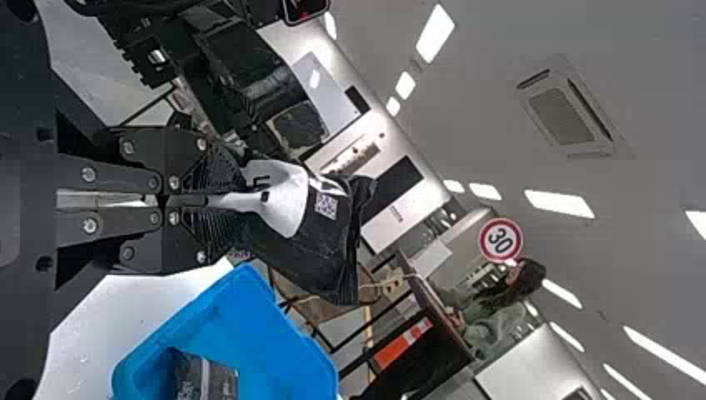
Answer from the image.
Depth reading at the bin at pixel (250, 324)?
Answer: Around 0.55 m.
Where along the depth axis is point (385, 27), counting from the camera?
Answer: That's 4.97 m.
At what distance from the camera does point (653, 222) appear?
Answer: Estimated at 2.97 m.
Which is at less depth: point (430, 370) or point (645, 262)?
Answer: Looks like point (430, 370).
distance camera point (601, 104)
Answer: 2.60 m, roughly.
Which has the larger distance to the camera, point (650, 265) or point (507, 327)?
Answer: Point (650, 265) sits farther back.
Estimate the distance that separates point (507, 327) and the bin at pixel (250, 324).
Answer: That's roughly 2.14 m.
